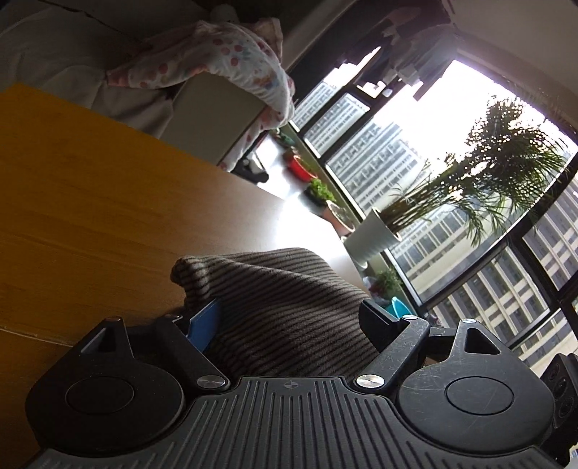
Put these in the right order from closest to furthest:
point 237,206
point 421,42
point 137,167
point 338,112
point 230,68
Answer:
point 137,167
point 237,206
point 230,68
point 421,42
point 338,112

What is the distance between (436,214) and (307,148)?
1.824m

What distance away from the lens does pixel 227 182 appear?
35.3cm

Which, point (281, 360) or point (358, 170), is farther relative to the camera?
point (358, 170)

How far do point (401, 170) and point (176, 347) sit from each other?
2607mm

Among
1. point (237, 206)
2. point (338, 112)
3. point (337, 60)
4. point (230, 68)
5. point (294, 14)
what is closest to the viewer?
point (237, 206)

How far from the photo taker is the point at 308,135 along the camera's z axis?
3368 millimetres

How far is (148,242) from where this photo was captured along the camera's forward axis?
19.2cm

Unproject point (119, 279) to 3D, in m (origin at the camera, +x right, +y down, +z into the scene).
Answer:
(-0.113, 0.028, 0.152)

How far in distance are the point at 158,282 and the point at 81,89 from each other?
609mm

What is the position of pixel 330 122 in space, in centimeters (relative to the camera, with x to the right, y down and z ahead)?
(50.6, -144.4, 313.9)

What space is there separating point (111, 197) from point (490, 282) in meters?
2.188

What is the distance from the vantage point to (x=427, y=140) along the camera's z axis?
213.3 centimetres

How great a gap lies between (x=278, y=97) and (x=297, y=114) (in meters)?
3.275

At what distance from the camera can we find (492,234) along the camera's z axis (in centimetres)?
160.1

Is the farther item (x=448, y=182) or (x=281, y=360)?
(x=448, y=182)

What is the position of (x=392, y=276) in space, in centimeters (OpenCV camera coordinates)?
(75.5, 28.2, 188.6)

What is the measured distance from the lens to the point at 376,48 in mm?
2033

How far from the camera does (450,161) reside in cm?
175.7

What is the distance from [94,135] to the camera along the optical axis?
0.688ft

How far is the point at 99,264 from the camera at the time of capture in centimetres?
14.6

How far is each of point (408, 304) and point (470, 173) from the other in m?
1.099

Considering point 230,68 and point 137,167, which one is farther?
point 230,68
